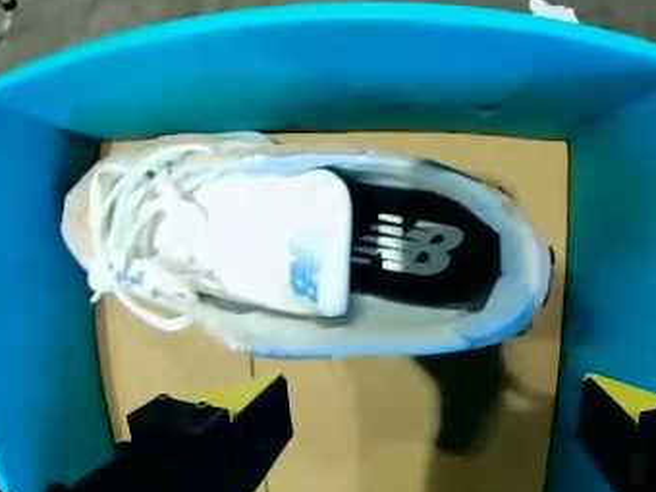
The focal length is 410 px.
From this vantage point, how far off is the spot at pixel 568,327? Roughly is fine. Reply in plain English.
Seen from the camera, the spot at pixel 568,327 lies at a depth of 0.22 meters.
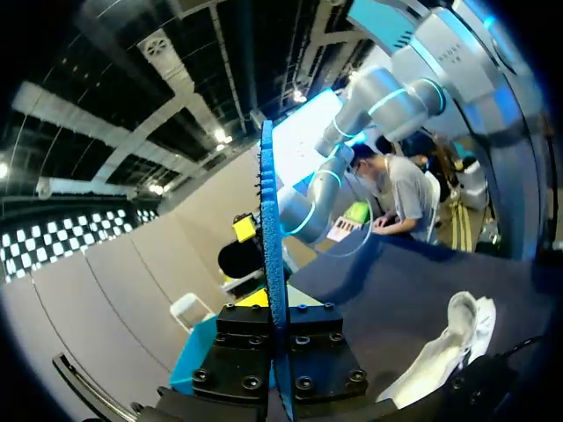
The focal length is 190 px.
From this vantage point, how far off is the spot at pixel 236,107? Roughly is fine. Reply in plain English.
Seen from the camera, the spot at pixel 236,107 lies at a depth of 5.14 meters.
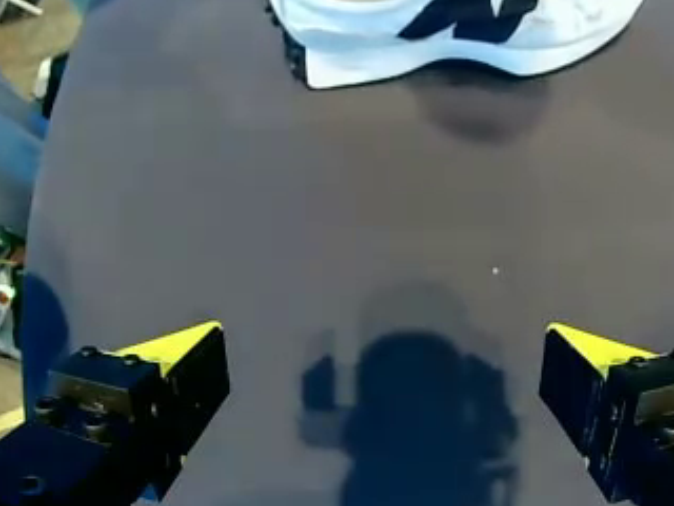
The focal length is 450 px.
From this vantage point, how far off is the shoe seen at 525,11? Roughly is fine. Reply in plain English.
Seen from the camera, the shoe seen at 525,11 lies at a depth of 0.24 meters.
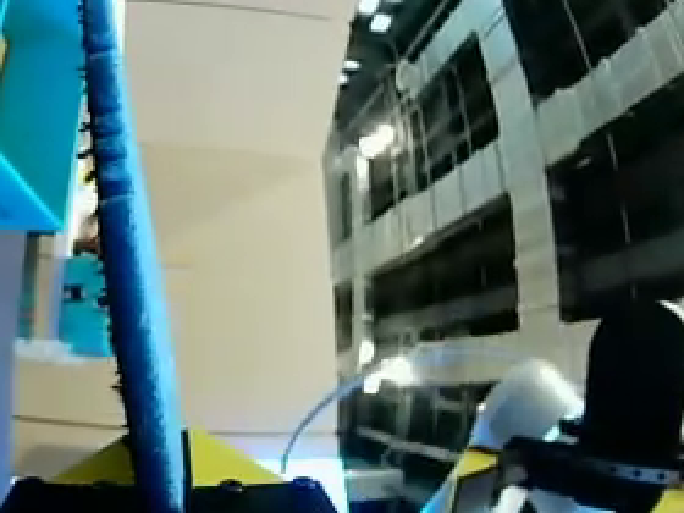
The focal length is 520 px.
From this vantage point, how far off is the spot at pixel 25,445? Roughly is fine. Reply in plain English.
Seen from the camera, the spot at pixel 25,445 lies at a depth of 1.85 meters.
